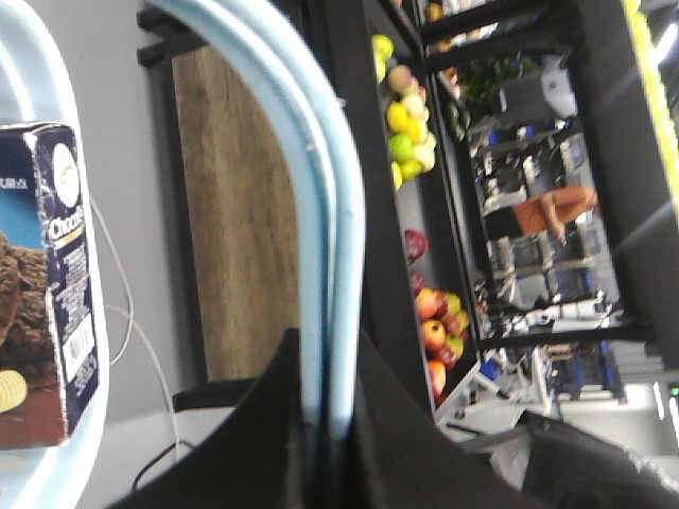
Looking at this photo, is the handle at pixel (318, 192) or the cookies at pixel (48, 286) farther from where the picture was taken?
The cookies
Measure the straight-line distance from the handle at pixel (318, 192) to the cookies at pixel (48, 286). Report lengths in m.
About 0.149 m
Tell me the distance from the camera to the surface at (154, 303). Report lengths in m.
About 1.445 m
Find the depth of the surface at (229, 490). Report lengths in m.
About 0.059 m
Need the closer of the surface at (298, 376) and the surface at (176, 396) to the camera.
The surface at (298, 376)
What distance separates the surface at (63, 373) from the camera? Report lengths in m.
About 0.201 m
